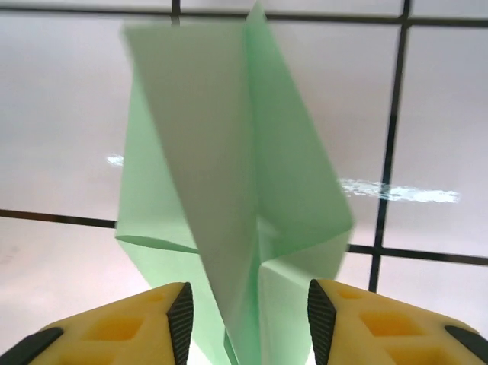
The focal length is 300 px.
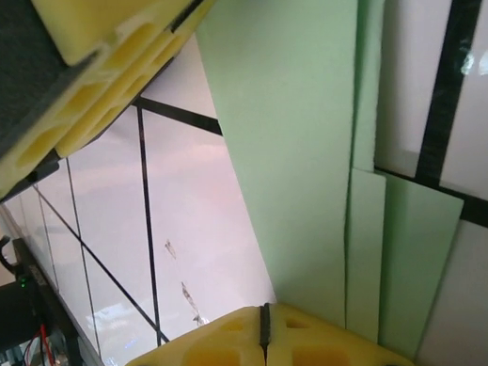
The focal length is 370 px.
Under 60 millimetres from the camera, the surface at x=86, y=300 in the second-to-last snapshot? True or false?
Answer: false
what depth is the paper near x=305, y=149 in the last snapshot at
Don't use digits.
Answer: seventy-five millimetres
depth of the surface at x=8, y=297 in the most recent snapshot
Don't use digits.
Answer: three hundred sixty-eight millimetres
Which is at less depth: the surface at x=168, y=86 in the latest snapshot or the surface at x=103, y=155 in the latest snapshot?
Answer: the surface at x=168, y=86 in the latest snapshot
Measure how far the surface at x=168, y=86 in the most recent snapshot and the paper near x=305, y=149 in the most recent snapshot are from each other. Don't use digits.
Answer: fifty-six millimetres
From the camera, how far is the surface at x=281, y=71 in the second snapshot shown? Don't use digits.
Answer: seventy-five millimetres
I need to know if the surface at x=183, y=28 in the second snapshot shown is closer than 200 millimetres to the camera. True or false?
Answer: true
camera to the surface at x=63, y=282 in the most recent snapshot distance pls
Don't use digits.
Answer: three hundred sixteen millimetres
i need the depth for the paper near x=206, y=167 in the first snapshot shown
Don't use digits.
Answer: one hundred thirty-three millimetres
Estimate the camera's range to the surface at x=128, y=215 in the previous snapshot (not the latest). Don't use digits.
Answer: one hundred forty-six millimetres
